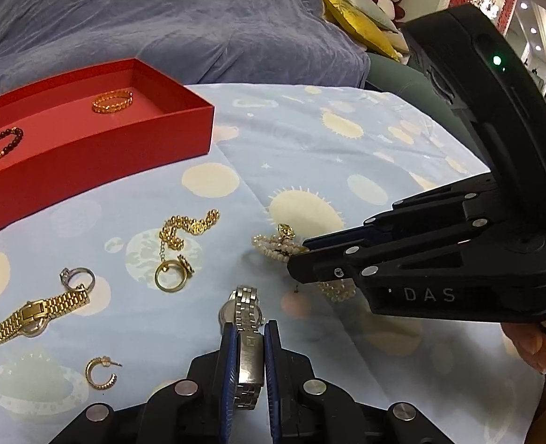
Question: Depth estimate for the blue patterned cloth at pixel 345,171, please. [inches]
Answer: 12.0 inches

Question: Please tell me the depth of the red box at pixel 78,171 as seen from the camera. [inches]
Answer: 7.2 inches

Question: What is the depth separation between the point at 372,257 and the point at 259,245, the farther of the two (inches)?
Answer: 2.9 inches

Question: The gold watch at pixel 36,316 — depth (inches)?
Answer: 4.6 inches

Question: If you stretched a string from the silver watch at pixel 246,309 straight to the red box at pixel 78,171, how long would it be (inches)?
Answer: 6.4 inches

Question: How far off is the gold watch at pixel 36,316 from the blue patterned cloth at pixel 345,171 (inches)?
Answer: 11.9 inches

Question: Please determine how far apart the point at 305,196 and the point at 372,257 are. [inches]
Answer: 5.6 inches

